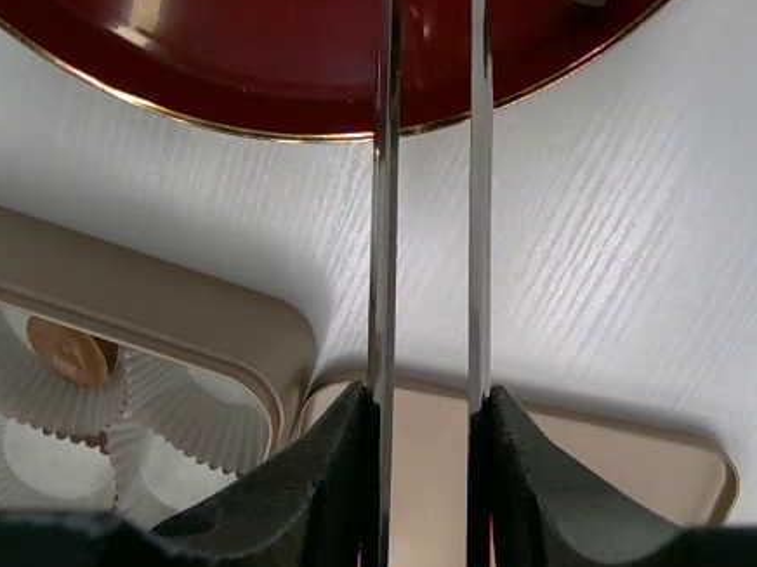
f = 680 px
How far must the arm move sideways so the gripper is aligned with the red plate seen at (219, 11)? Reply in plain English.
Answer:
Roughly 7.0 cm left for the red plate.
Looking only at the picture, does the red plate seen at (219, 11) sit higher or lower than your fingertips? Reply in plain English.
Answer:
The red plate seen at (219, 11) is higher in the picture.
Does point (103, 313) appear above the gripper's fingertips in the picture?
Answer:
Yes.
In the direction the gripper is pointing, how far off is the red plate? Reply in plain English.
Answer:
13.3 cm.
